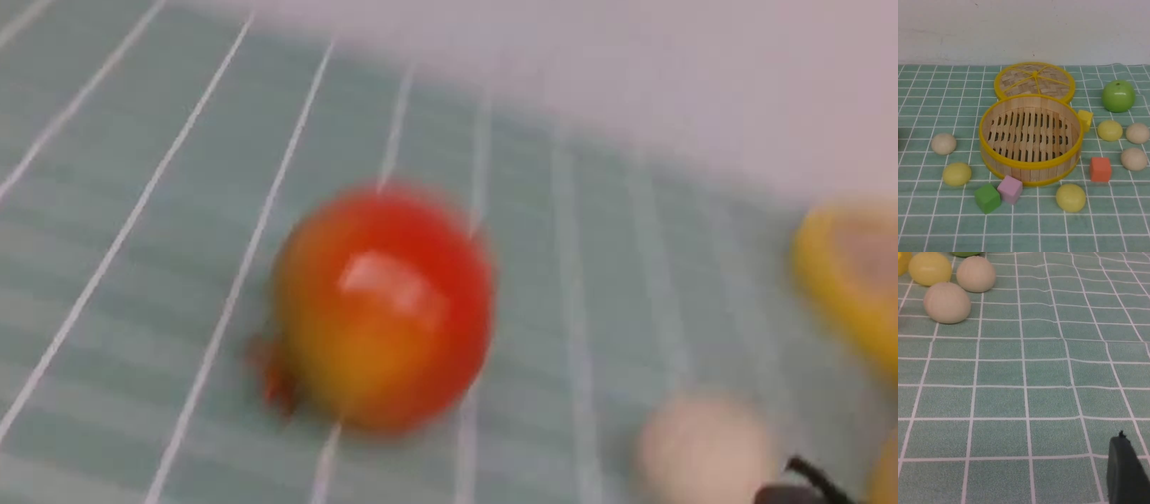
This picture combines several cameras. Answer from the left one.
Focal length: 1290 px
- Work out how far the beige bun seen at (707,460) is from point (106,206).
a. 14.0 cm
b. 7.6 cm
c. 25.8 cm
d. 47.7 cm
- c
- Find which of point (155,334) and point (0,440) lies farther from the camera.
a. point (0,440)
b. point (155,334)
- b
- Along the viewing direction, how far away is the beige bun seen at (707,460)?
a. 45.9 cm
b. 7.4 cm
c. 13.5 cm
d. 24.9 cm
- a
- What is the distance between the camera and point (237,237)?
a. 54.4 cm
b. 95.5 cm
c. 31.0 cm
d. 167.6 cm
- a
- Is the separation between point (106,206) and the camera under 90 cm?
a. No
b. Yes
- b
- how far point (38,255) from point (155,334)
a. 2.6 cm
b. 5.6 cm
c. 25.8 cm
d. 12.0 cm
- b
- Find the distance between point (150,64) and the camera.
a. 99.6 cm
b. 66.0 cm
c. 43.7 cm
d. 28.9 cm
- b
